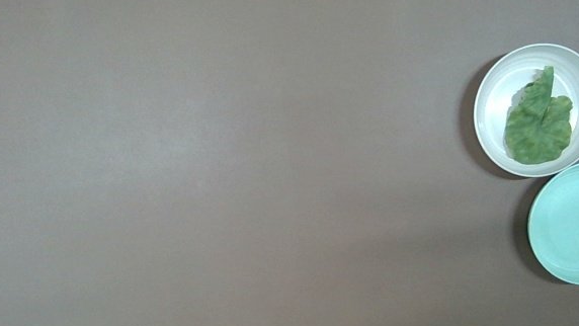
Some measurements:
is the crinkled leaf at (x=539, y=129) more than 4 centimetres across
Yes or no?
yes
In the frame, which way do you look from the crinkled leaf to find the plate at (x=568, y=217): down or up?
down
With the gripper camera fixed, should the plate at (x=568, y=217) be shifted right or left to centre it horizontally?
left
